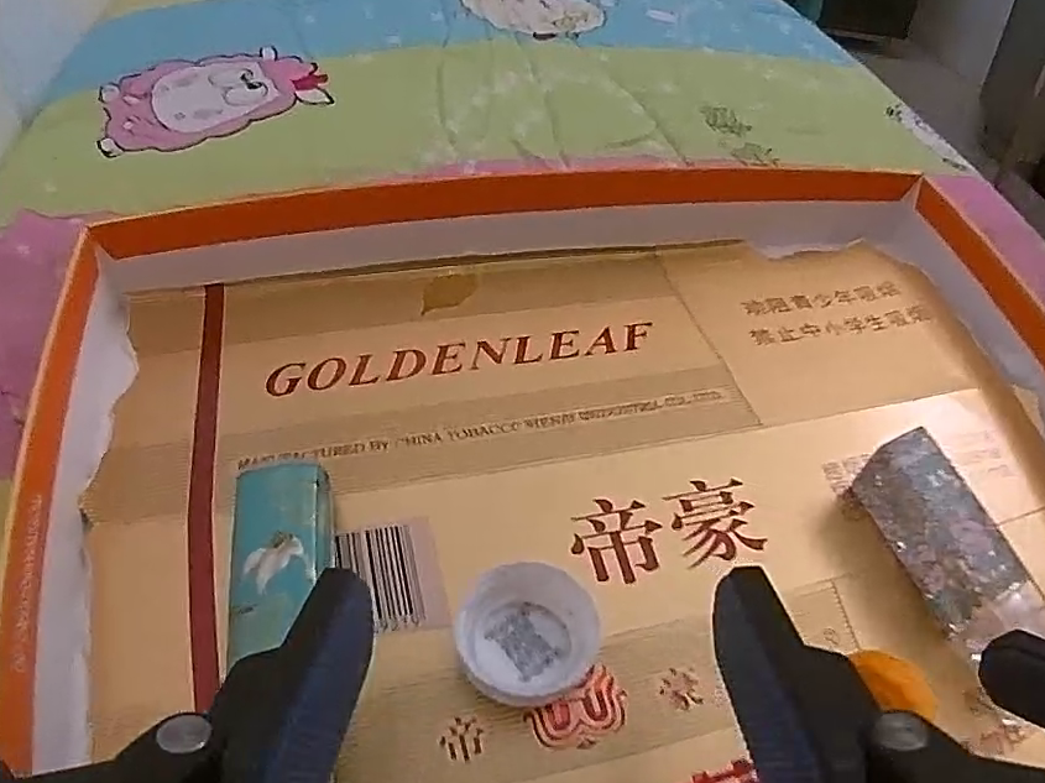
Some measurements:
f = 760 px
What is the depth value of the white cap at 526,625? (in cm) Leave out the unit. 15.3
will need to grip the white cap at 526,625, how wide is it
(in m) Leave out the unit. 0.029
